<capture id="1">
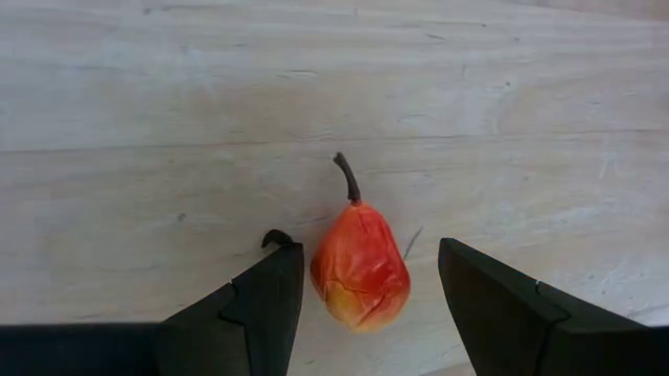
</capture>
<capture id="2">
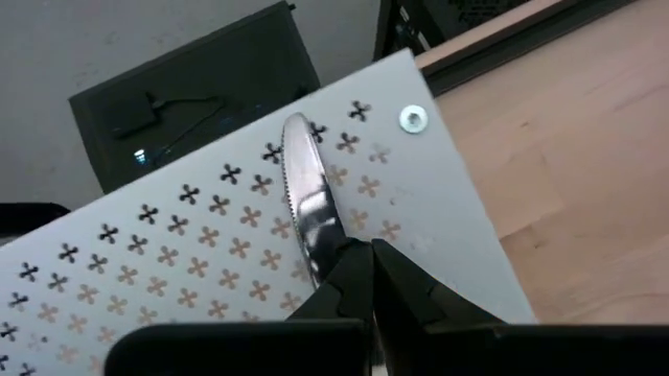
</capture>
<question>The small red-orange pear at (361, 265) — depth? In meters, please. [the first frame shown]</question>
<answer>0.09 m</answer>
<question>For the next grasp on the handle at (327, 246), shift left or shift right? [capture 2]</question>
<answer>left</answer>
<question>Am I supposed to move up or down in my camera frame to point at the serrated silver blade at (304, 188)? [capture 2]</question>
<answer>up</answer>
